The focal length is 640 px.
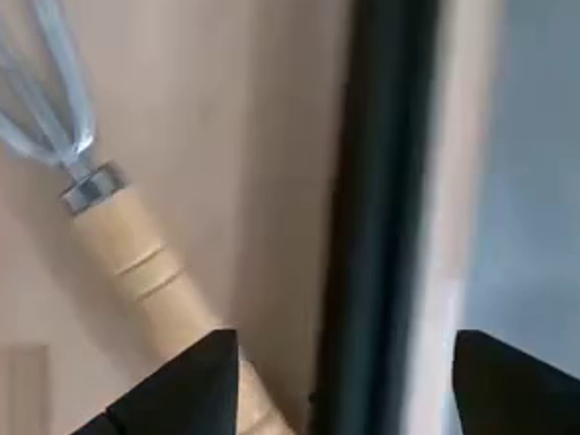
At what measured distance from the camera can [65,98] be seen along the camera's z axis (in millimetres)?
151

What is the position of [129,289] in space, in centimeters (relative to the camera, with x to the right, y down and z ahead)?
(-4.0, 1.8, 15.9)

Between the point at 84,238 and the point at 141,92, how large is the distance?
0.038 m

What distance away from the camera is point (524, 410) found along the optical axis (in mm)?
78

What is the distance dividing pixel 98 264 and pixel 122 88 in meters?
0.043

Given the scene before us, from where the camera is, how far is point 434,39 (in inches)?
6.39

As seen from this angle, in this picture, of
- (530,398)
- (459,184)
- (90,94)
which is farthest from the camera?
(459,184)

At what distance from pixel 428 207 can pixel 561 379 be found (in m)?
0.088

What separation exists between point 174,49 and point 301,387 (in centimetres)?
9.6

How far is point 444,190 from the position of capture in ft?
0.557

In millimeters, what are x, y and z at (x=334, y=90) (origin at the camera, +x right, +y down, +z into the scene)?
(12, -34, 169)

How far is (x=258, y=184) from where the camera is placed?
0.545 feet

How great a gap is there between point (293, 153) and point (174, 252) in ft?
0.133

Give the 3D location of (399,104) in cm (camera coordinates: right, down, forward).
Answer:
(2.8, -2.9, 16.2)

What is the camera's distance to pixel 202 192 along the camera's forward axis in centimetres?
16.2

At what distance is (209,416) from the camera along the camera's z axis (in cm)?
8.0

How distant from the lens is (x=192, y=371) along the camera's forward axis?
0.281ft

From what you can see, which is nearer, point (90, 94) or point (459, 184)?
point (90, 94)

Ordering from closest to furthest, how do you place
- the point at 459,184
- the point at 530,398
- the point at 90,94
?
the point at 530,398, the point at 90,94, the point at 459,184

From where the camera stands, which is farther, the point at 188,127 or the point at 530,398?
the point at 188,127

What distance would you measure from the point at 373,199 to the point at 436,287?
32mm

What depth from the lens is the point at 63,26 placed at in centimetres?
15.0
